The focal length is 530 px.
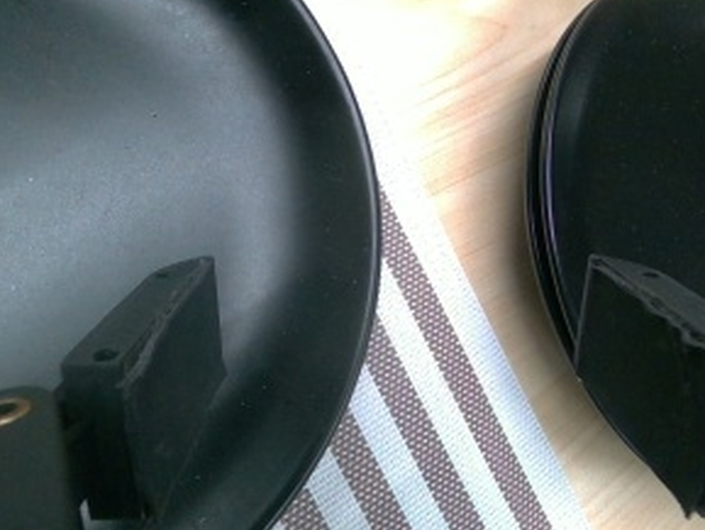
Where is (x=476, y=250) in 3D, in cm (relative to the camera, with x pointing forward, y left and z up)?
(19.3, -4.5, 0.5)

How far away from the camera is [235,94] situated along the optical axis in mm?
157

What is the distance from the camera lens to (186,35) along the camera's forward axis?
0.154m

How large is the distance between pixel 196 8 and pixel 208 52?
0.013 m

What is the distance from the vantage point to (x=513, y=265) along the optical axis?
0.650ft

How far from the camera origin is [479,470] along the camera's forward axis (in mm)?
182

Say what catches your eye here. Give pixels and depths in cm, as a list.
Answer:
- black plate [76,184]: 14.4 cm

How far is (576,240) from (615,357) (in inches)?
3.87

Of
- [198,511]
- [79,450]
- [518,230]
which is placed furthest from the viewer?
[518,230]

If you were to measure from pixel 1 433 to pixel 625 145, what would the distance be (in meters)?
0.214

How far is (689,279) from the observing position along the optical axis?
0.688ft

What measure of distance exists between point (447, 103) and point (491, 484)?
0.449ft

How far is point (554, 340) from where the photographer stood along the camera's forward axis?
0.657 feet

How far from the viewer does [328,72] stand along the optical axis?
0.150 m

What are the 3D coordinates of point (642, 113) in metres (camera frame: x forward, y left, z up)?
(0.208, -0.115, 0.060)

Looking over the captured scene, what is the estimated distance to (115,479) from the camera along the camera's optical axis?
6.9 centimetres

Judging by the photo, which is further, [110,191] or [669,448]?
[110,191]
